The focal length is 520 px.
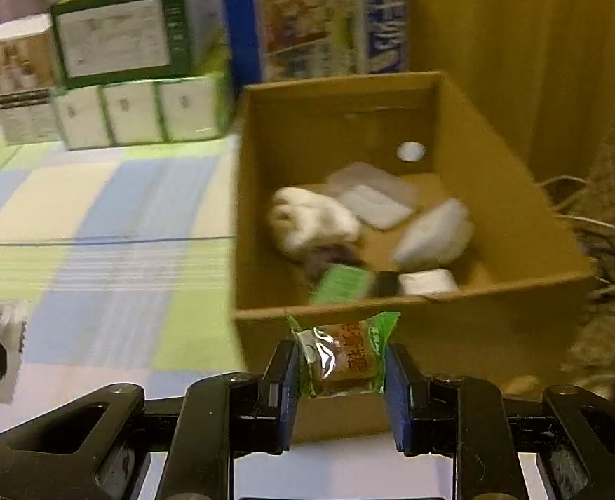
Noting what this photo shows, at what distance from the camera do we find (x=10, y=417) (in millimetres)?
377

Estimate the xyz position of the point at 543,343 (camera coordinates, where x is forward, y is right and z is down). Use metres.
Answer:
(0.312, 0.151, 0.062)

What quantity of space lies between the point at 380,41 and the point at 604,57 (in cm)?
48.5

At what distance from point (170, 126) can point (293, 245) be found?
337 millimetres

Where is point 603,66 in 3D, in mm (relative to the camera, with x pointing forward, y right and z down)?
(886, 588, -364)

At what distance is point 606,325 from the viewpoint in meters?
0.823

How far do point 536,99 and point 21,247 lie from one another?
919 millimetres

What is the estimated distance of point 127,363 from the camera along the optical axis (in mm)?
426

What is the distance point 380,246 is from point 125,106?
1.377 feet

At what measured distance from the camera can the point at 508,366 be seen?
0.322 meters

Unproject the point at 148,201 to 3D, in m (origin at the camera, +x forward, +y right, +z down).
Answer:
(0.619, -0.194, -0.057)

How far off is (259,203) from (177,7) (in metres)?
0.303

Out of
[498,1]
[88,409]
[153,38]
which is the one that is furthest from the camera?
[498,1]

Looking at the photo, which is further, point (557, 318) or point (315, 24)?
point (315, 24)

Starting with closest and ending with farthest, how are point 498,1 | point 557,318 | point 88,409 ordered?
1. point 88,409
2. point 557,318
3. point 498,1

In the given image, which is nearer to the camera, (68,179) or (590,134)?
(68,179)

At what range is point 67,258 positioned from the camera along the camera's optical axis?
54.2 centimetres

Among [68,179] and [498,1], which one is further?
[498,1]

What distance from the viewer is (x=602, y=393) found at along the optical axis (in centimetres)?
49.3

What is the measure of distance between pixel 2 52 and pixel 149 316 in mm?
519

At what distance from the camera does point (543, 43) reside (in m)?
0.859

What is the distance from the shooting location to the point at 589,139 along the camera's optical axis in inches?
38.94

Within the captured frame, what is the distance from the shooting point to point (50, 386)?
15.91 inches
